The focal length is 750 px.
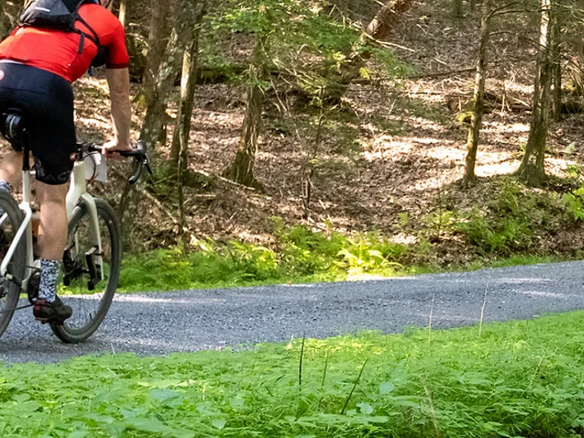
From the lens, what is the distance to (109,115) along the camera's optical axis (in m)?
18.6

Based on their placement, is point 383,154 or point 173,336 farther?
point 383,154

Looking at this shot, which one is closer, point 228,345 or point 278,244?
point 228,345

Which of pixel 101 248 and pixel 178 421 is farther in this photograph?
pixel 101 248

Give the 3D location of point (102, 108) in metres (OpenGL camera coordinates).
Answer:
(-4.66, 2.72, -18.78)

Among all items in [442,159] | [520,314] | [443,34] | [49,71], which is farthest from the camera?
[443,34]

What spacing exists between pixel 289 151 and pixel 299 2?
21.6 feet

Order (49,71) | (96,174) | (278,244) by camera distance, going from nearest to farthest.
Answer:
(49,71) → (96,174) → (278,244)

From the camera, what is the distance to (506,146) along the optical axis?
19428mm

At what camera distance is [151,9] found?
20141 mm

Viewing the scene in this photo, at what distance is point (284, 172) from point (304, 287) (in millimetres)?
7985

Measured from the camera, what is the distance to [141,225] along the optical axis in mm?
14553

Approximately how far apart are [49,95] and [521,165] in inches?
587

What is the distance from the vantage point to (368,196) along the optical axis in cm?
1701

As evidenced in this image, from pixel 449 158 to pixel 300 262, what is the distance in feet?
23.1

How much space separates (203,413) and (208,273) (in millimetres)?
8880

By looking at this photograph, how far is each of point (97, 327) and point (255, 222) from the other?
9999 millimetres

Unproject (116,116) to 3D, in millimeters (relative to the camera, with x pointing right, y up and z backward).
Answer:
(-1082, 628, -4685)

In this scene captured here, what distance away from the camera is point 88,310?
5.31 metres

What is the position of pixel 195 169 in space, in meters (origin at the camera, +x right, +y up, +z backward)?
(-2.13, 1.08, -16.72)

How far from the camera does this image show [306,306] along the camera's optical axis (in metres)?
7.80

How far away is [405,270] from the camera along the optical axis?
13212mm

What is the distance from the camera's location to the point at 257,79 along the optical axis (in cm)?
1297
